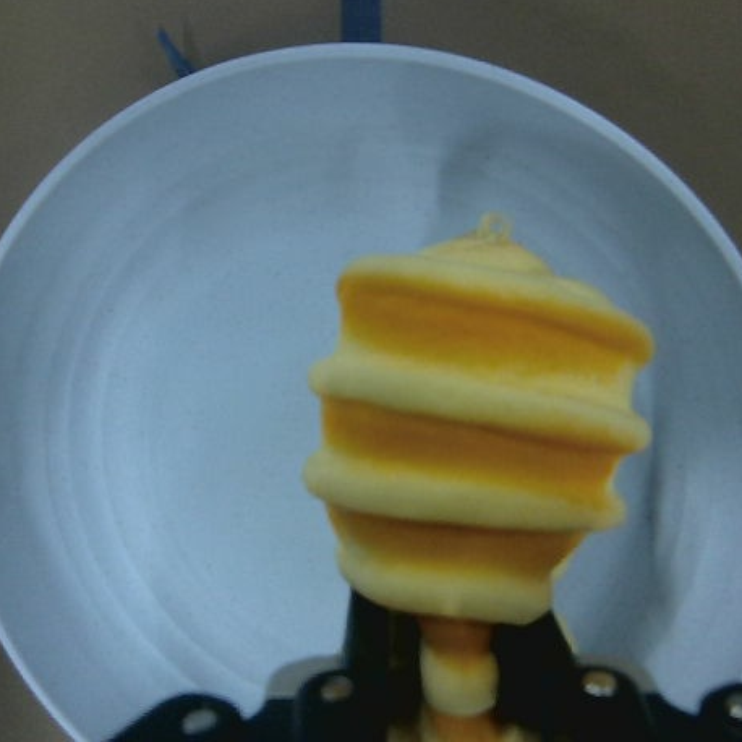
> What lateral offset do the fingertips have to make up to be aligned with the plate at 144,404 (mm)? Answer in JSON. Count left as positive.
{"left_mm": 78}
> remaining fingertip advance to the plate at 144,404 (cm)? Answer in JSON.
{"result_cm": 4.5}
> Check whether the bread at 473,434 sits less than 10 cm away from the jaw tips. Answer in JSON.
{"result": true}
